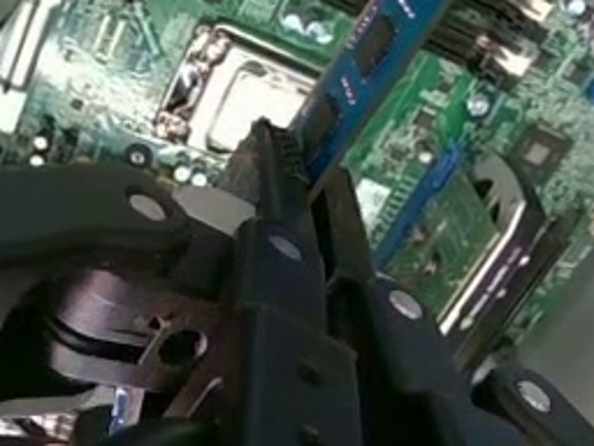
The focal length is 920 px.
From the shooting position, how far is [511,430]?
10.7 centimetres

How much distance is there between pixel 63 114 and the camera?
0.36 m

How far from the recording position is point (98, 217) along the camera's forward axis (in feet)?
0.36

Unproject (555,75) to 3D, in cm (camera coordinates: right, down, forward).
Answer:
(9.9, -5.6, 36.4)

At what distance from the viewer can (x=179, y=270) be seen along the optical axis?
0.397 ft

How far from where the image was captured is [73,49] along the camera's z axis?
0.34 metres

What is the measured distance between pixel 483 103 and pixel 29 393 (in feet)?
0.94

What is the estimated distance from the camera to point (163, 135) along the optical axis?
0.36 m

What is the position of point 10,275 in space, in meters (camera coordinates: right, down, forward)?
(-0.030, 0.006, 0.095)

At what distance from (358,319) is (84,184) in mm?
42

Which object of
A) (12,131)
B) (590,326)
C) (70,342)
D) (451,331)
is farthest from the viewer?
(590,326)

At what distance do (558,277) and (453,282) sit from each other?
100mm

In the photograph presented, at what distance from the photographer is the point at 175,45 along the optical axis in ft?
1.14

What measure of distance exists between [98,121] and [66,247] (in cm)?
26.6

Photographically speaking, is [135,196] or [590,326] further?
[590,326]

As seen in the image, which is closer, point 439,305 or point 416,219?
point 439,305

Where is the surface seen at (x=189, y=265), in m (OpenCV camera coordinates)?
(-0.015, 0.006, 0.123)

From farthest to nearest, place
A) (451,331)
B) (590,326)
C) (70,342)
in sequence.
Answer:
(590,326), (451,331), (70,342)

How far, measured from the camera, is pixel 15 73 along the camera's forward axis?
0.35 metres

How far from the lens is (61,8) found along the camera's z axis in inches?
13.33

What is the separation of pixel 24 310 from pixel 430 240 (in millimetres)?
262
